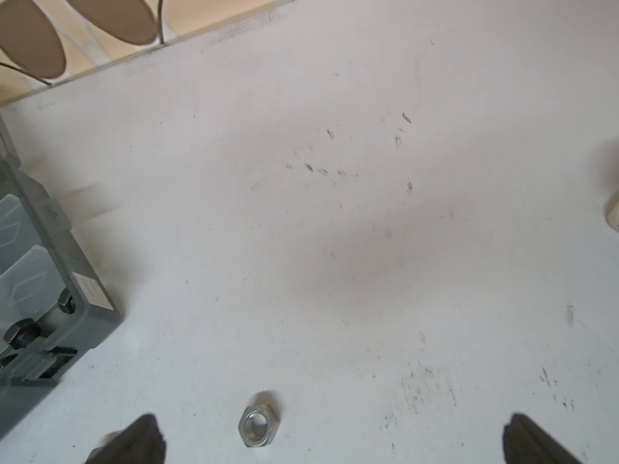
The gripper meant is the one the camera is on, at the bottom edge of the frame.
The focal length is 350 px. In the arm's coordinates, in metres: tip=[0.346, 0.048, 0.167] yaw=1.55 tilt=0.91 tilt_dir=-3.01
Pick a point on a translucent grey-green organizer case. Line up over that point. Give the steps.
Translucent grey-green organizer case: at (98, 319)
Where the gripper would land: (373, 421)
Offset right in the picture ≈ -0.208 m
Offset up in the picture ≈ 0.064 m
Picture right, in the arm's axes = (cos(yaw), sin(yaw)) = (cos(1.55), sin(1.55)) = (0.021, 1.000)
Picture up, in the arm's axes = (-sin(yaw), cos(yaw)) = (-1.000, 0.021)
Move = offset right × picture right + offset up × picture up = -0.208 × (0.021, 1.000) + 0.064 × (-1.000, 0.021) = (-0.068, -0.207) m
Target = tip + move = (0.346, 0.048) + (-0.068, -0.207) = (0.278, -0.159) m
Length of the move = √((-0.068)² + (-0.207)²) = 0.218 m
Lined up already (within 0.02 m)? 0.218 ≥ 0.02, so no
